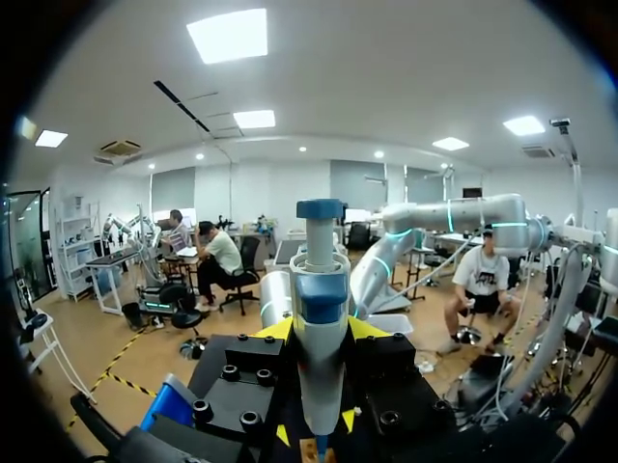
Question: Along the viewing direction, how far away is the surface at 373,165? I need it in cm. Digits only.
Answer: 551.0

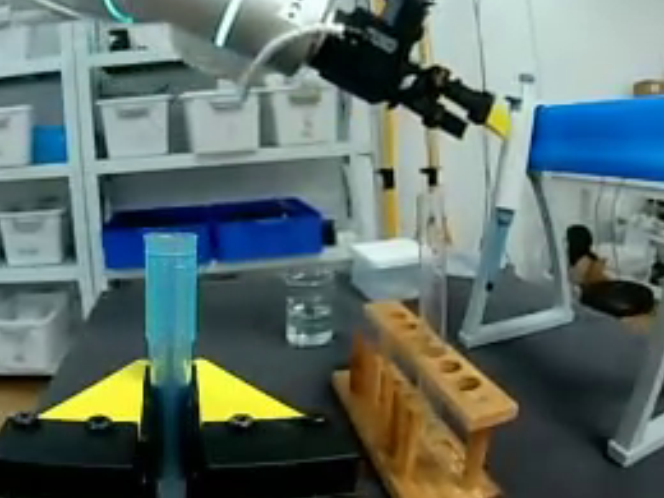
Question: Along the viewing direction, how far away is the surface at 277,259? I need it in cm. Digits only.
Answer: 209.1

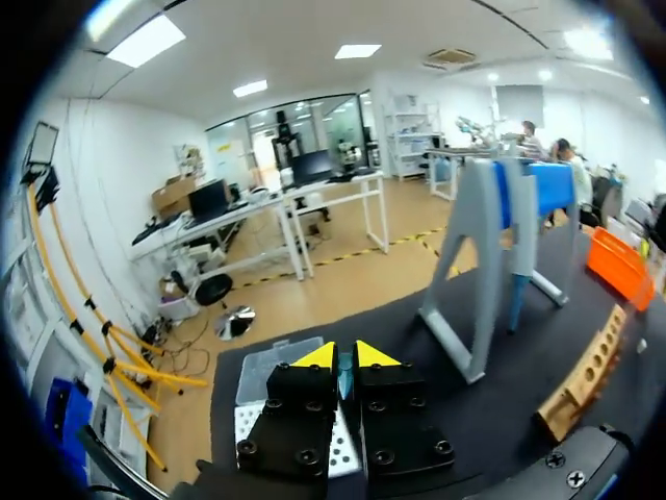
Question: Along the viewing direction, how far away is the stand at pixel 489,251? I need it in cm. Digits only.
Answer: 17.9

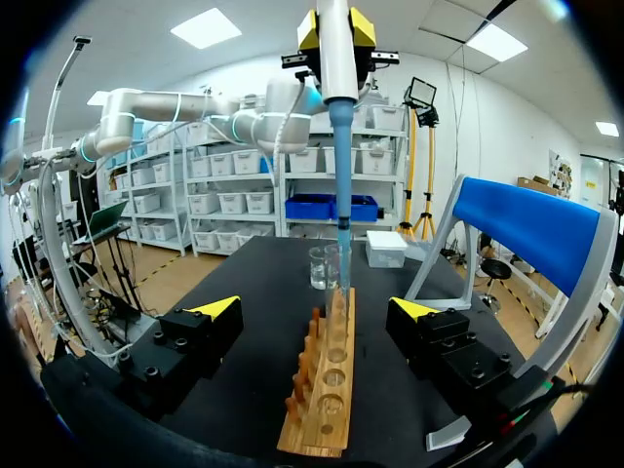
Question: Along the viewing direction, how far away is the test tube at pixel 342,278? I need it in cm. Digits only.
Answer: 15.1

